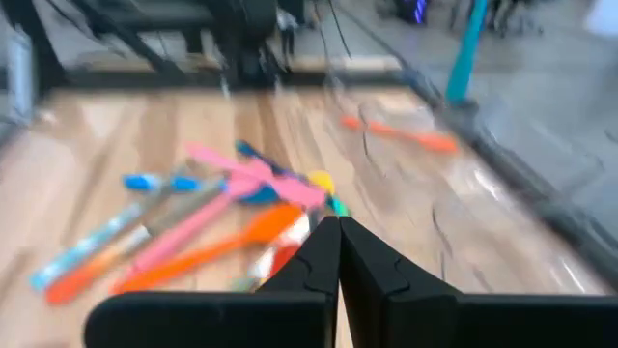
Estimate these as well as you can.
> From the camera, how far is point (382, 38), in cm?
~389.0 centimeters
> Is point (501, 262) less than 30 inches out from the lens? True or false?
true
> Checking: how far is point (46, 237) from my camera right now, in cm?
~33.5 centimeters
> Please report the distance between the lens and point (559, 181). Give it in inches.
~17.0 inches
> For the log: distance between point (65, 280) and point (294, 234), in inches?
~8.9 inches
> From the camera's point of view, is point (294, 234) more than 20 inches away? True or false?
false
